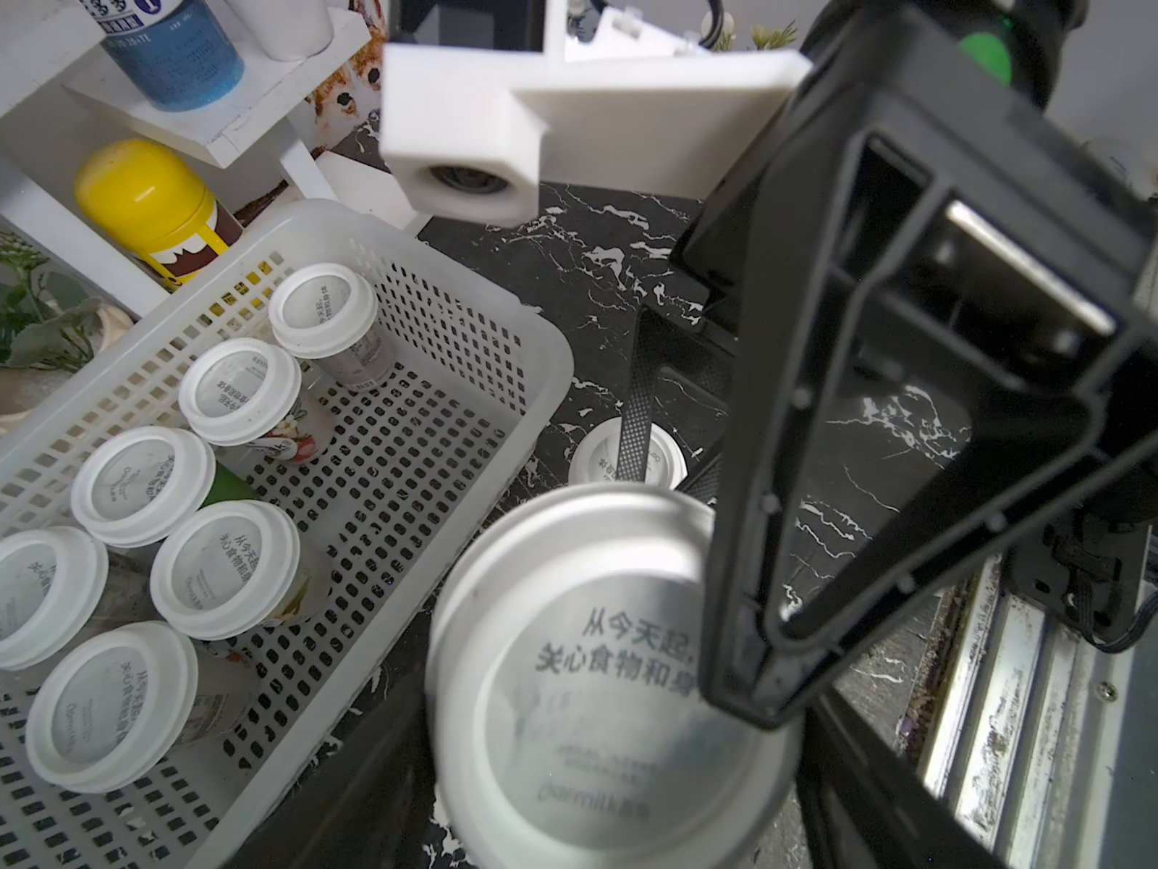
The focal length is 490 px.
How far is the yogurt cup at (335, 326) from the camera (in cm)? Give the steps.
Actual size: about 6.4 cm
Opposite edges: (313, 361), (366, 280)
Size in the image = sqrt((366 - 313)^2 + (361 - 280)^2) = 97 px
Depth = focal length * actual size / size in the image = 490 * 6.4 / 97 = 32.3 cm
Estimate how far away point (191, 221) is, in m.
0.353
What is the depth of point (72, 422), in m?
0.294
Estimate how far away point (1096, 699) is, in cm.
29.8
